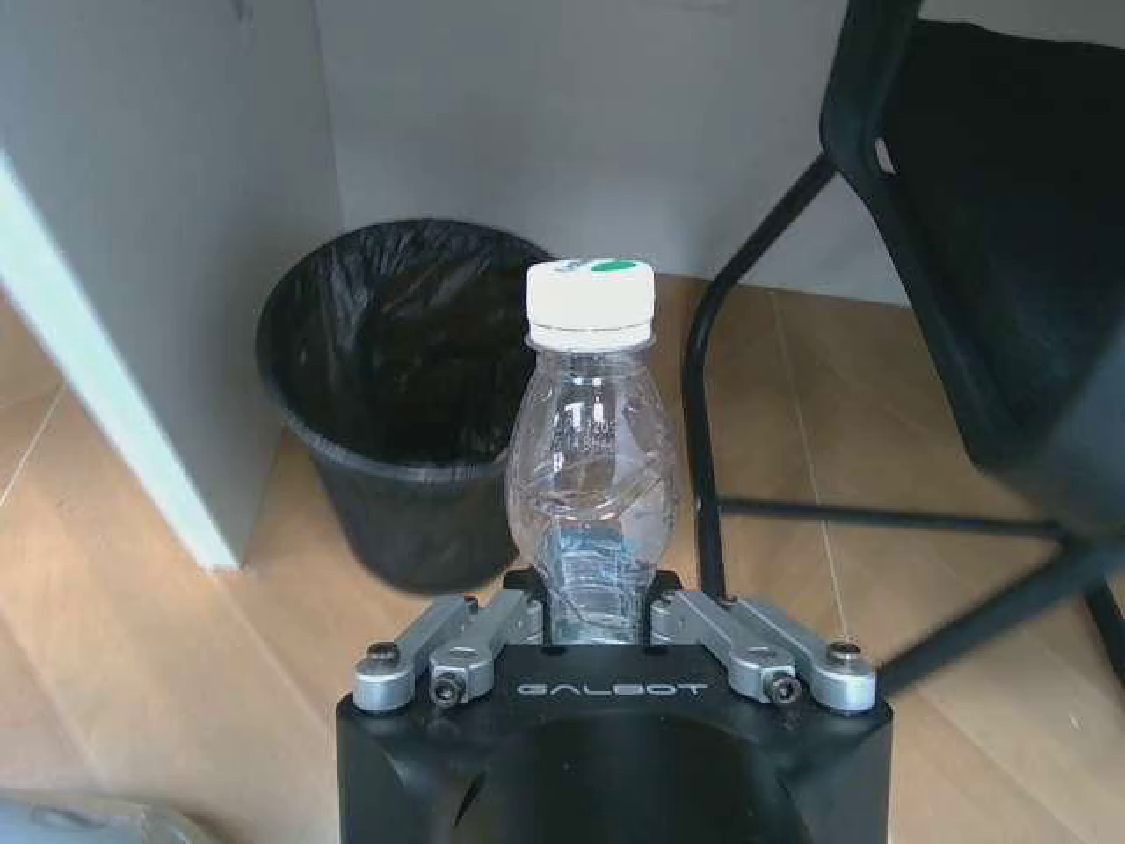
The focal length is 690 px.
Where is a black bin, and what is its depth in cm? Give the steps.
Pixel: (396, 364)
Endpoints: (371, 568), (412, 221)
Size in pixels = sqrt((412 - 371)**2 + (568 - 221)**2) = 349 px
Physical size ~ 29.9 cm
Depth = focal length * physical size / size in pixels = 690 * 29.9 / 349 = 59.1 cm
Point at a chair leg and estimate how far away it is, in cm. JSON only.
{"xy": [709, 537], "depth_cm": 69.6}
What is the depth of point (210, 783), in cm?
52.0
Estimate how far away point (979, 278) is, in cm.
33.1
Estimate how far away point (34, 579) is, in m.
0.581
